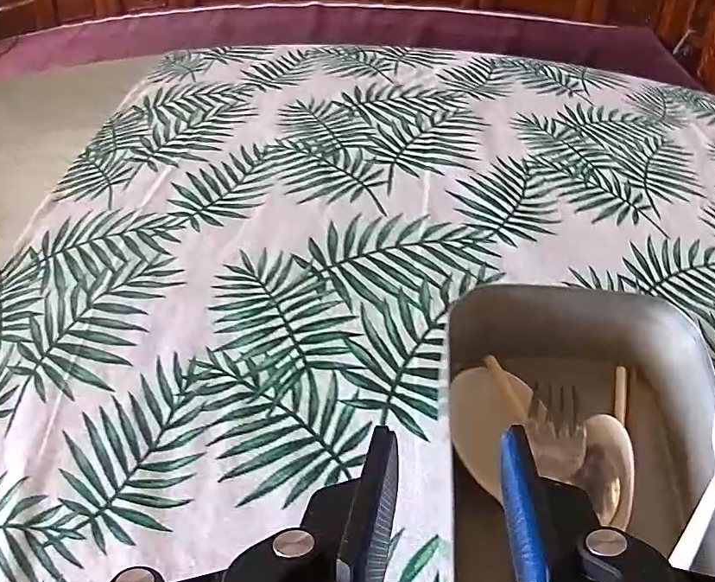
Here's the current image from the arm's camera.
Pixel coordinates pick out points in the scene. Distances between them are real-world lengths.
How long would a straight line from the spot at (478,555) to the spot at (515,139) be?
around 336 mm
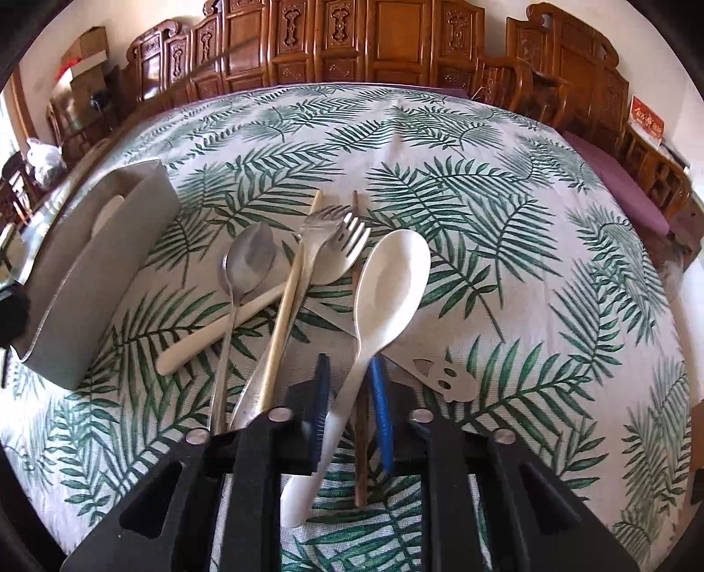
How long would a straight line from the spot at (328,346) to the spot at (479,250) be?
around 120 mm
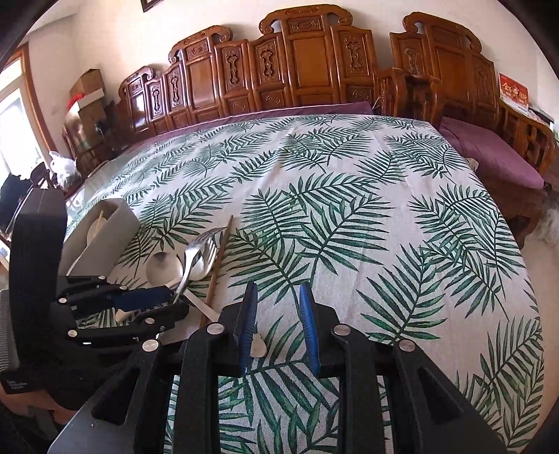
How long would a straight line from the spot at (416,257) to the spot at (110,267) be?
around 369 mm
